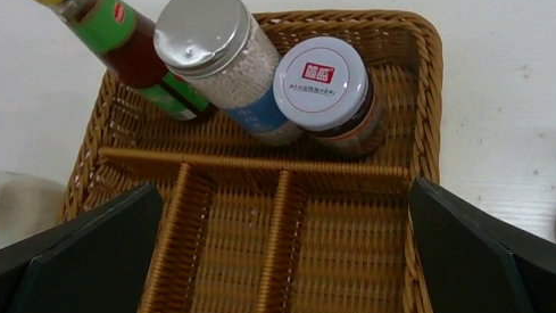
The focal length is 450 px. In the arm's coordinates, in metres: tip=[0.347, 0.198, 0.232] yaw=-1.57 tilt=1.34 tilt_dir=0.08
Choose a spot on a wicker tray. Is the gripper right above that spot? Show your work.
Wicker tray: pixel (285, 294)
Spot straight below the gripper: (381, 277)
Gap right in the image ≈ -0.069 m
Gap up in the image ≈ -0.009 m
Image right, in the arm's axes = (cos(yaw), sin(yaw)) = (cos(-1.57), sin(-1.57)) = (0.001, -1.000)
Image up, in the arm's axes = (-sin(yaw), cos(yaw)) = (1.000, 0.001)
Move = gap right × image right + gap up × image up = -0.069 × (0.001, -1.000) + (-0.009) × (1.000, 0.001) = (-0.009, 0.069) m
Target = tip + move = (0.347, 0.198) + (-0.009, 0.069) = (0.338, 0.267) m
Distance to move = √((-0.009)² + 0.069²) = 0.070 m
Lined up (within 0.02 m)? 0.070 ≥ 0.02, so no
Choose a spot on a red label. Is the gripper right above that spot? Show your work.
Red label: pixel (315, 72)
Spot straight below the gripper: (381, 277)
Gap right in the image ≈ -0.016 m
Gap up in the image ≈ 0.114 m
Image right, in the arm's axes = (cos(yaw), sin(yaw)) = (cos(-1.57), sin(-1.57)) = (0.001, -1.000)
Image up, in the arm's axes = (-sin(yaw), cos(yaw)) = (1.000, 0.001)
Move = gap right × image right + gap up × image up = -0.016 × (0.001, -1.000) + 0.114 × (1.000, 0.001) = (0.114, 0.016) m
Target = tip + move = (0.347, 0.198) + (0.114, 0.016) = (0.461, 0.214) m
Distance to move = √(0.114² + 0.016²) = 0.115 m
Lined up (within 0.02 m)? 0.115 ≥ 0.02, so no
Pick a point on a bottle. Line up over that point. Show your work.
Bottle: pixel (113, 30)
Spot straight below the gripper: (381, 277)
Gap right in the image ≈ -0.142 m
Gap up in the image ≈ 0.147 m
Image right, in the arm's axes = (cos(yaw), sin(yaw)) = (cos(-1.57), sin(-1.57)) = (0.001, -1.000)
Image up, in the arm's axes = (-sin(yaw), cos(yaw)) = (1.000, 0.001)
Move = gap right × image right + gap up × image up = -0.142 × (0.001, -1.000) + 0.147 × (1.000, 0.001) = (0.147, 0.142) m
Target = tip + move = (0.347, 0.198) + (0.147, 0.142) = (0.494, 0.340) m
Distance to move = √(0.147² + 0.142²) = 0.204 m
Lined up before the move (within 0.02 m)? 0.204 ≥ 0.02, so no
